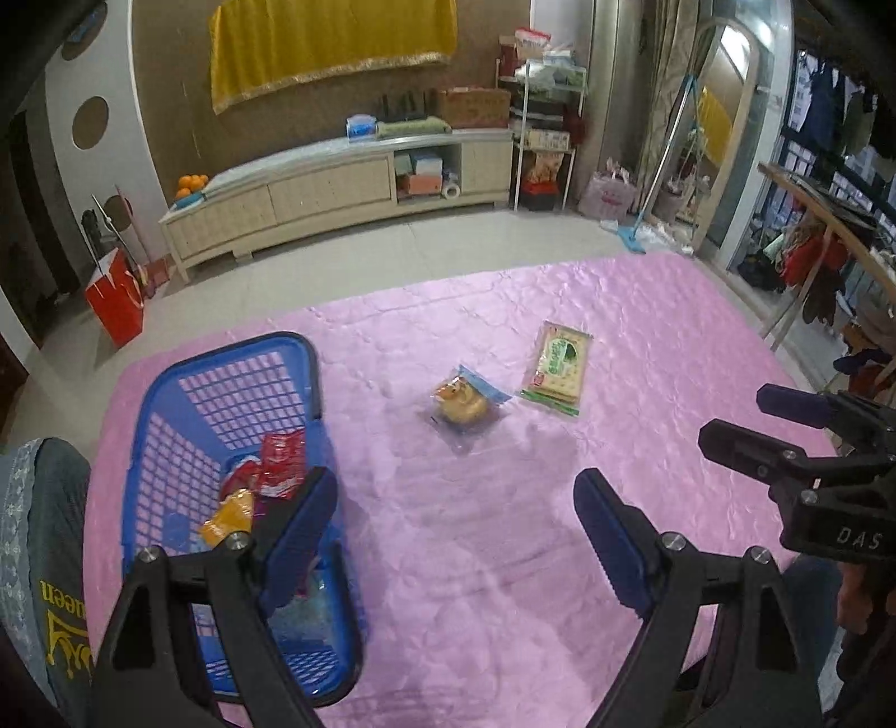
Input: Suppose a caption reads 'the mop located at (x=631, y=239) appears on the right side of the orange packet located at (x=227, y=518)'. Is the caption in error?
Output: No
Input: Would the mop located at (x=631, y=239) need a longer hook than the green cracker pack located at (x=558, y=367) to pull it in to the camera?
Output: Yes
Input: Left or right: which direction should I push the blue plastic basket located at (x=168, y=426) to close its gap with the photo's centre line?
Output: Right
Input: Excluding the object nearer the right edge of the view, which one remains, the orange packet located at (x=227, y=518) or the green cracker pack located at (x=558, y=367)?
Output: The orange packet
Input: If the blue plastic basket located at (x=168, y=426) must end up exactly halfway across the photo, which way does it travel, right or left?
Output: Right
